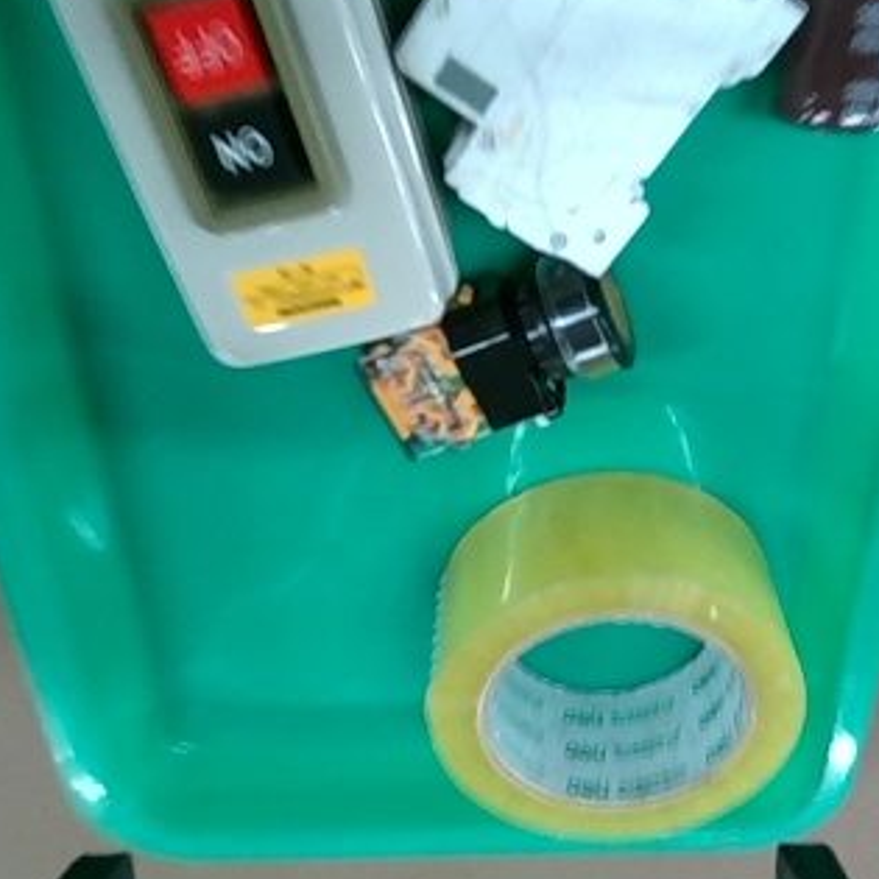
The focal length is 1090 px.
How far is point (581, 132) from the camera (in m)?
0.237
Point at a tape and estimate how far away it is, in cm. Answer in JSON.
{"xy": [643, 757], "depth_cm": 35.4}
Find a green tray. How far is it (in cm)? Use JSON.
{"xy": [221, 548], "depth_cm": 34.1}
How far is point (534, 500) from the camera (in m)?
0.326
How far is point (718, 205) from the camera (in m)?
0.280
